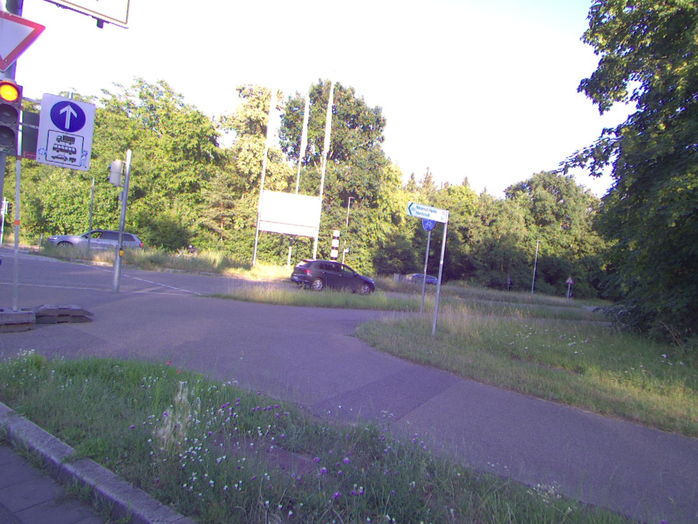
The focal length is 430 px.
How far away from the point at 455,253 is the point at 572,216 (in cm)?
2166

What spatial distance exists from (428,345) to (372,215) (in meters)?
47.7

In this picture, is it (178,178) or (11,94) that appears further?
(178,178)

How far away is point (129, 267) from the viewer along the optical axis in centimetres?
1906

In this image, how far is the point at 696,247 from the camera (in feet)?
27.2

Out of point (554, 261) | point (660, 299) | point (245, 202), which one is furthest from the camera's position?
point (554, 261)

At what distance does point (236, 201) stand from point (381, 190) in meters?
17.8

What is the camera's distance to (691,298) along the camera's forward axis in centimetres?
880

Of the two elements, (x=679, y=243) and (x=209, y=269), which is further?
(x=209, y=269)

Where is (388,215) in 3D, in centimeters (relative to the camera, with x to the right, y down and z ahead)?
(562, -627, 5989)

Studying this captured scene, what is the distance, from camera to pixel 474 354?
289 inches

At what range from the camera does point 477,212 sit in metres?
66.0

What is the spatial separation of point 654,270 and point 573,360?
136 inches

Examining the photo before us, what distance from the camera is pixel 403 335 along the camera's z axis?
27.5ft

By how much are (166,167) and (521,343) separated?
49881mm

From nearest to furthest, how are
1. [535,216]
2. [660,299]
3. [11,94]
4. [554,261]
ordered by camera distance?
[11,94]
[660,299]
[554,261]
[535,216]

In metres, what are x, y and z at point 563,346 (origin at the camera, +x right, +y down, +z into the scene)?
(4.55, 1.72, 8.87)

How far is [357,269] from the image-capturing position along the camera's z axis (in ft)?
164

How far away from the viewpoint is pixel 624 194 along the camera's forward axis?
352 inches

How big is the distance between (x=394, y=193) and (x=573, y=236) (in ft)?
127

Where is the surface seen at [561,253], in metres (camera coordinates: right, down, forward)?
(35.21, -1.44, 69.83)

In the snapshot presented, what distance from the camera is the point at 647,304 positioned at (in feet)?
34.0

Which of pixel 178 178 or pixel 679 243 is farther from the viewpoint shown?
pixel 178 178
